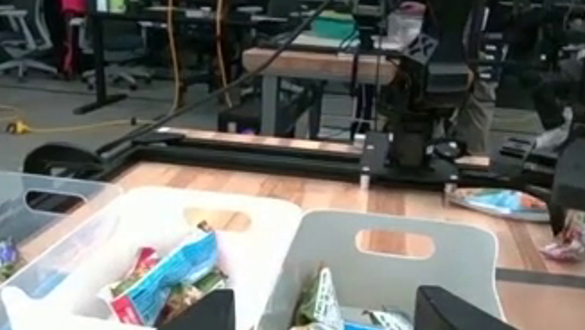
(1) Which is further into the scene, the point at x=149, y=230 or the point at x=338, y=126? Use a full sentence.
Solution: Of the point at x=149, y=230 and the point at x=338, y=126, the more distant from the viewpoint is the point at x=338, y=126.
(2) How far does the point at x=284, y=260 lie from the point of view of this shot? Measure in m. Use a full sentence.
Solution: Seen from the camera, the point at x=284, y=260 lies at a depth of 0.345 m.
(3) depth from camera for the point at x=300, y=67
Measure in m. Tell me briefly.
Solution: The depth of the point at x=300, y=67 is 1.851 m.
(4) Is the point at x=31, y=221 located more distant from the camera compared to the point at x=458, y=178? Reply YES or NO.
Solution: NO.
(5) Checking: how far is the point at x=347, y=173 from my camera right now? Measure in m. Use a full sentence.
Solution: The photo places the point at x=347, y=173 at a depth of 0.744 m.
